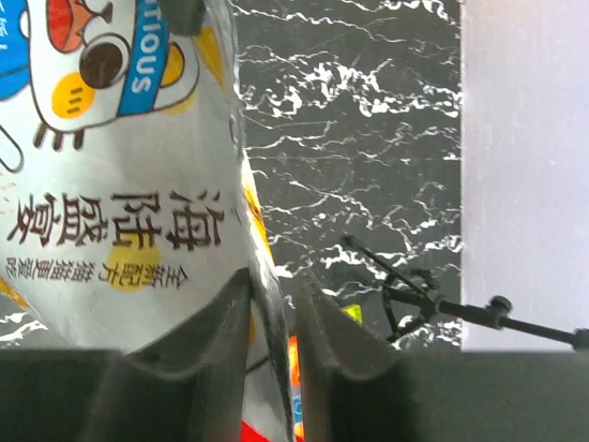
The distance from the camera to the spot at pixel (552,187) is 0.57 meters.
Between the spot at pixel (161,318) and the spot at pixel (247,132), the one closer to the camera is the spot at pixel (161,318).
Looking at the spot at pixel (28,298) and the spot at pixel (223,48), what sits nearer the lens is the spot at pixel (223,48).
